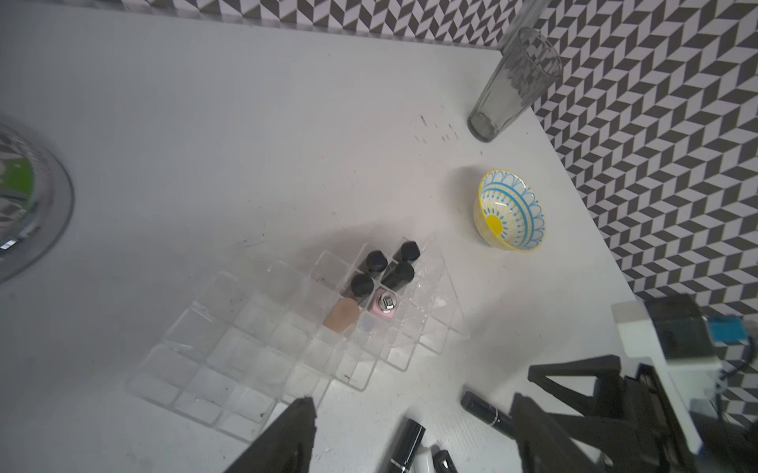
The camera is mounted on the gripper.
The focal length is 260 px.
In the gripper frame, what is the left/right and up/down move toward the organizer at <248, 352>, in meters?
The gripper should go 0.147 m to the left and 0.104 m down.

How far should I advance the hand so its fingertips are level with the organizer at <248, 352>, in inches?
4.9 in in the pointing direction.

